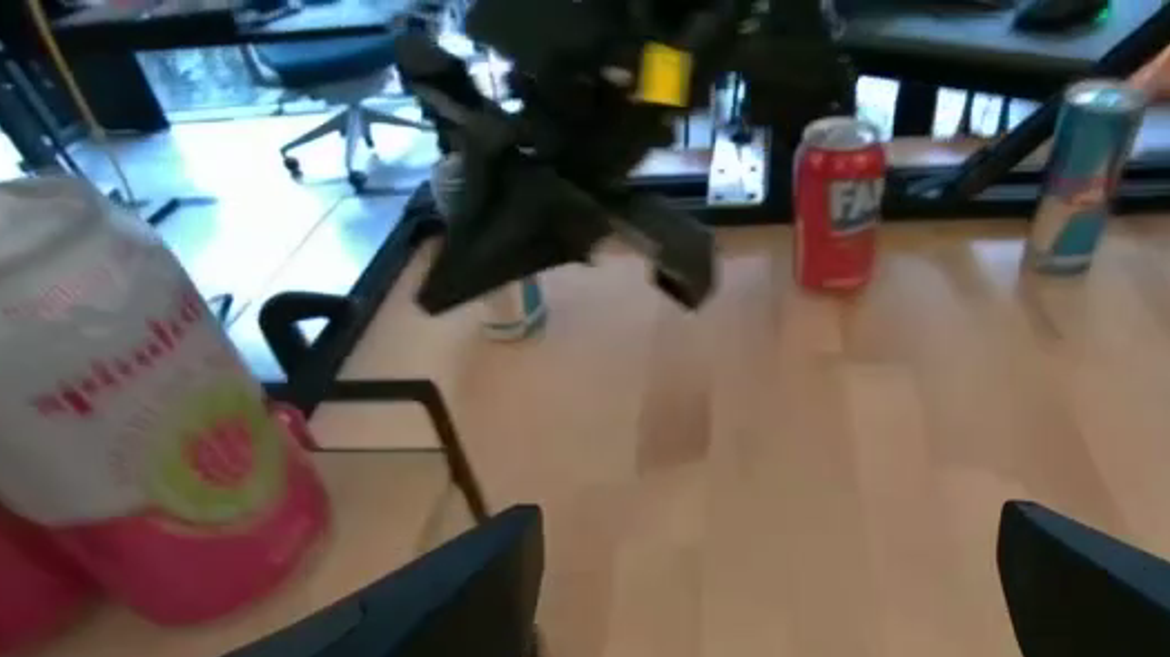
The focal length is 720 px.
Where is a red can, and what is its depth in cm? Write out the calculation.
Position in the image: (841, 163)
Endpoints: (839, 119), (839, 288)
Size in the image = 288 − 119 = 169 px
Real size ≈ 12.5 cm
Depth = focal length × real size ÷ size in the image = 720 × 12.5 ÷ 169 = 53.3 cm
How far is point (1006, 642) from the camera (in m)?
0.355
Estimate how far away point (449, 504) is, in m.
0.256
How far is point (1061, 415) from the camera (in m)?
0.466
